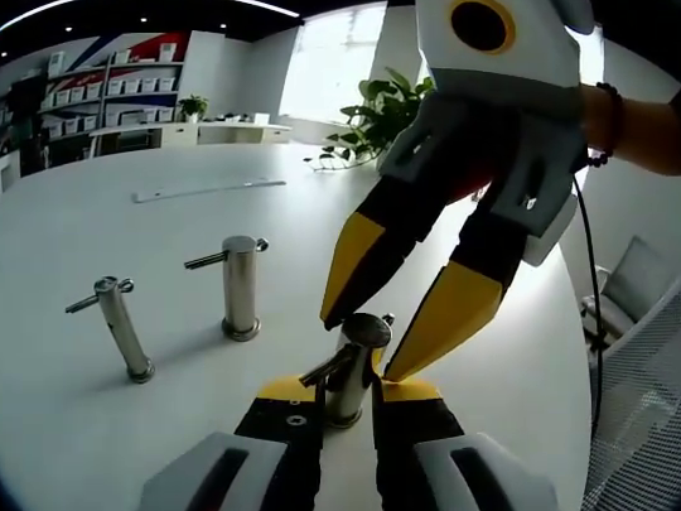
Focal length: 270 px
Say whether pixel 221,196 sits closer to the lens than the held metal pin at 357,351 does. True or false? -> false
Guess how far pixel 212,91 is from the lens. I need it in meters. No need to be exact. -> It's 4.00 meters away.
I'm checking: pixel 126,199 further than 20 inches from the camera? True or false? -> false
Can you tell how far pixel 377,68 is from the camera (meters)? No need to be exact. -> Pixel 377,68 sits about 2.54 meters away.
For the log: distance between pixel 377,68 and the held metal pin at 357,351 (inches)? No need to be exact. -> About 131 inches apart.
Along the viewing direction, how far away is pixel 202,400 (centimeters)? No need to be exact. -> That's 11 centimeters.
